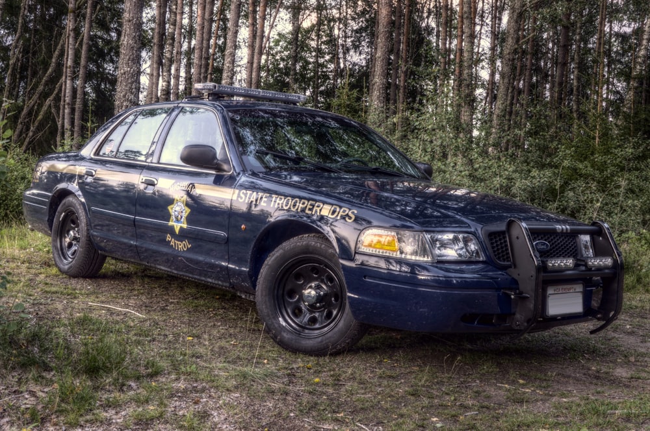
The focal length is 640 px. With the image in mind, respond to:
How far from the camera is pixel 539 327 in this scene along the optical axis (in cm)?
368

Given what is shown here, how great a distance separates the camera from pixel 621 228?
9672mm

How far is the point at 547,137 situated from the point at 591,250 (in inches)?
385

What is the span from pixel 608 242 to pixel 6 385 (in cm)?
355

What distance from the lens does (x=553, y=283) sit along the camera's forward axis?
3.67 meters

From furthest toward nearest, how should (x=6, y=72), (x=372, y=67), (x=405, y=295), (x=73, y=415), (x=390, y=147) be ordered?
(x=372, y=67), (x=6, y=72), (x=390, y=147), (x=405, y=295), (x=73, y=415)

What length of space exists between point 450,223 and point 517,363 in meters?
1.26

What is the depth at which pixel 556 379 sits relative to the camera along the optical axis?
12.8 ft

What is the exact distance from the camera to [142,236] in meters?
5.17

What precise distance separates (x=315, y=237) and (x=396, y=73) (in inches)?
1158

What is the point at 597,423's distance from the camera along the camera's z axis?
10.2 ft

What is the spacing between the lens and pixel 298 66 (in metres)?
37.4

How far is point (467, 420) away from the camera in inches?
123

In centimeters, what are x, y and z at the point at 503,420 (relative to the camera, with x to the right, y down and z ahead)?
(88, 101, 313)

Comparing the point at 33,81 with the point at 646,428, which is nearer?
the point at 646,428

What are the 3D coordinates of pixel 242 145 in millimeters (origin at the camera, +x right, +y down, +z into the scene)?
(-605, -519, 4695)

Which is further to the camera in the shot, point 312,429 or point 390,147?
point 390,147

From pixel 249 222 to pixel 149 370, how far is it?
125 cm

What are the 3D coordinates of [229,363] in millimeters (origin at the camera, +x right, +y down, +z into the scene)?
(-574, 885, 3816)

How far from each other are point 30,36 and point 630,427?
30.2m

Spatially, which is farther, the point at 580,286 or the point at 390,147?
the point at 390,147

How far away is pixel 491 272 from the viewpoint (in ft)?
11.6

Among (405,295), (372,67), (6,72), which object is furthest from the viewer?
(372,67)
